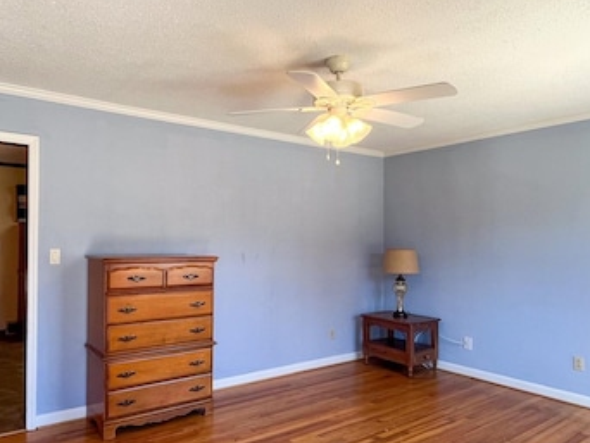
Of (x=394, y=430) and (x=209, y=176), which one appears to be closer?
(x=394, y=430)

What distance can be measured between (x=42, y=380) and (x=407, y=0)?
10.8 feet

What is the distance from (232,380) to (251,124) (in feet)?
7.77

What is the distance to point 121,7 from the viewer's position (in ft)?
6.80

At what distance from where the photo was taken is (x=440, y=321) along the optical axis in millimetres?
5013

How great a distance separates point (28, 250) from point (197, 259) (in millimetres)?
1211

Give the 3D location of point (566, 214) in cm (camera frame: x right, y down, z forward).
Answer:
(229, -4, 418)

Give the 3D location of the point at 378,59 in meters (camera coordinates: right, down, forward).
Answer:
(0.46, -0.93, 2.75)

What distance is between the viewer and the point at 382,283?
18.2ft

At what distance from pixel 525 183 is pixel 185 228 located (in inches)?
123

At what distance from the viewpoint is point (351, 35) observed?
95.5 inches

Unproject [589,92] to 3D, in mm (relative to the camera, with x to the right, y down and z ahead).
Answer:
(2045, -902, 3498)

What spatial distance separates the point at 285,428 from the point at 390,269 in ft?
7.19

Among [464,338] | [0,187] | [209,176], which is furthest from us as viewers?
[0,187]

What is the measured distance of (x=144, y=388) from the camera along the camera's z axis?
3.07m

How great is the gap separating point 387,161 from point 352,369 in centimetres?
247

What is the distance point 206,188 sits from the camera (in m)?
4.04

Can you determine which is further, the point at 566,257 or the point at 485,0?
the point at 566,257

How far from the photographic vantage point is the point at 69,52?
2529mm

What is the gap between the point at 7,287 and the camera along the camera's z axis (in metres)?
6.16

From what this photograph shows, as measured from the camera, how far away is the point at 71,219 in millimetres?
3270

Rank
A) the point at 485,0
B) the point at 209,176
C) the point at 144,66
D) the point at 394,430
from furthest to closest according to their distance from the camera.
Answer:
the point at 209,176, the point at 394,430, the point at 144,66, the point at 485,0

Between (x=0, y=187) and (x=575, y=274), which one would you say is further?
(x=0, y=187)
